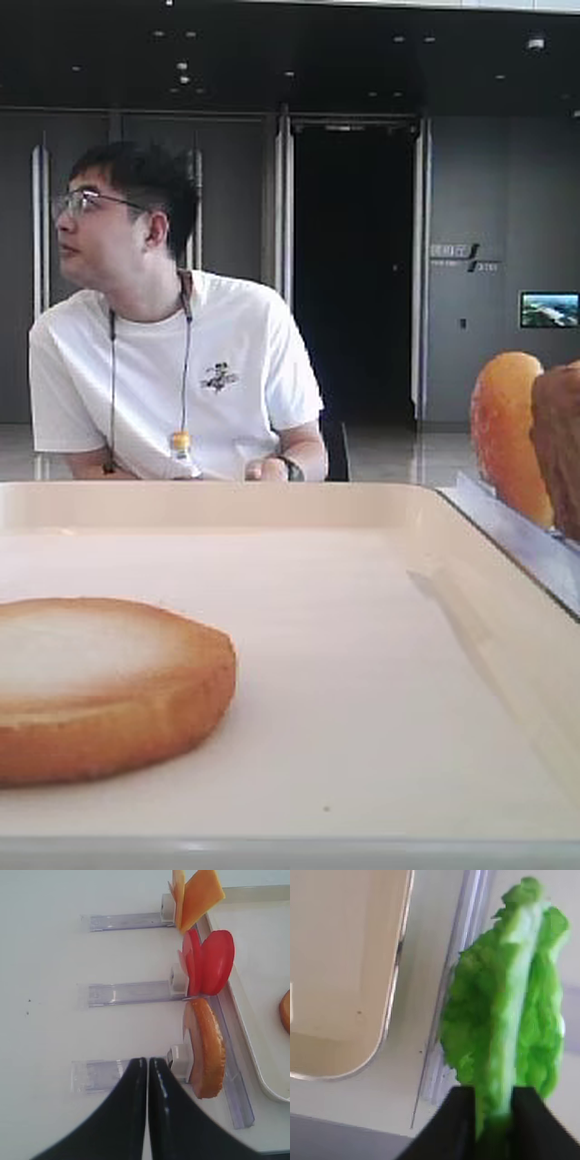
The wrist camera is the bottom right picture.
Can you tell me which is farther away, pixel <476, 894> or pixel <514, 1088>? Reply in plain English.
Given pixel <476, 894> and pixel <514, 1088>, the farther one from the lens is pixel <476, 894>.
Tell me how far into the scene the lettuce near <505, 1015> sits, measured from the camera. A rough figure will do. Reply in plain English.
The picture puts the lettuce near <505, 1015> at a depth of 0.12m.
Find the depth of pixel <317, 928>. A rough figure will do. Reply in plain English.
Pixel <317, 928> lies at roughly 0.22m from the camera.
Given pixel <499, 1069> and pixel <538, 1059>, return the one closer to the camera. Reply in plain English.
The nearer to the camera, of pixel <499, 1069> and pixel <538, 1059>, is pixel <499, 1069>.
